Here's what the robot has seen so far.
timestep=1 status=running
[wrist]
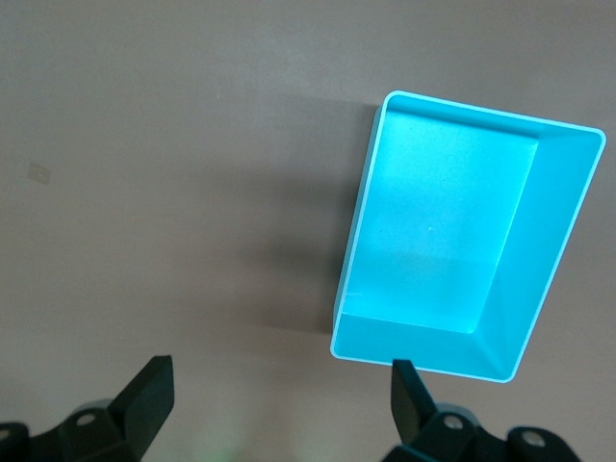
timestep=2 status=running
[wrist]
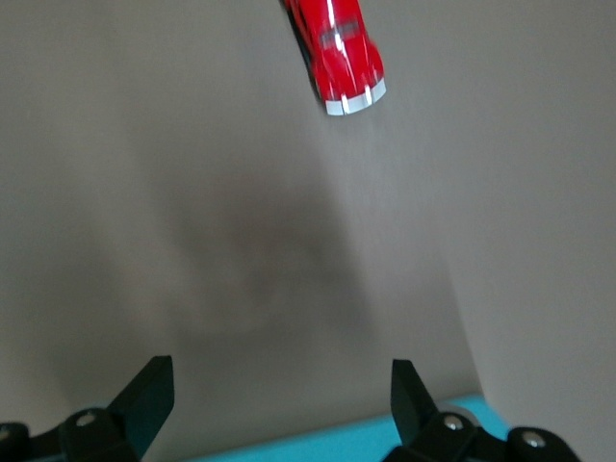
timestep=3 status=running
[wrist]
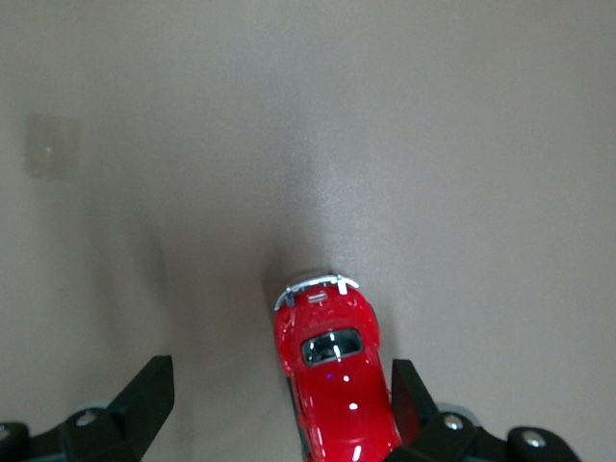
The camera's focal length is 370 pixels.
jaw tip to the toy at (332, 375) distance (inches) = 1.1
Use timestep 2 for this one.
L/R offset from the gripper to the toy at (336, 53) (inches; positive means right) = 1.1
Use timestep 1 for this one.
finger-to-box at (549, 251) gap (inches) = 16.0
